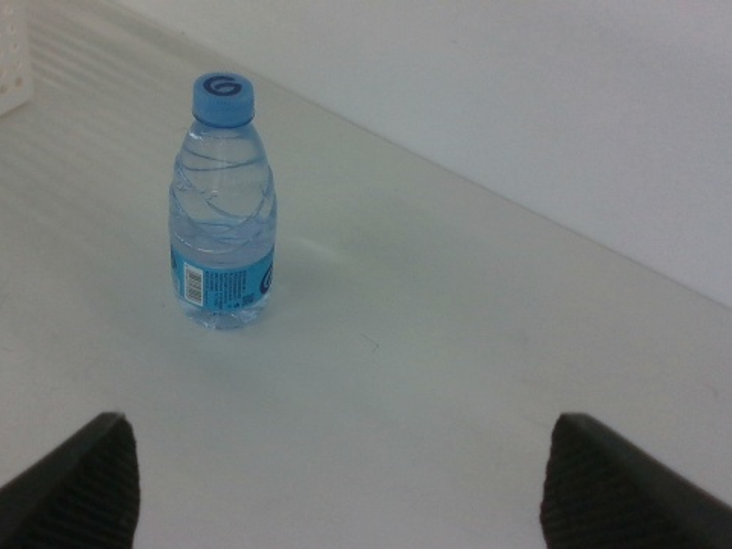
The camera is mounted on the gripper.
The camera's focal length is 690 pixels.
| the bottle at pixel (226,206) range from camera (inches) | 15 |
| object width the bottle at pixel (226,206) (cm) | 6 |
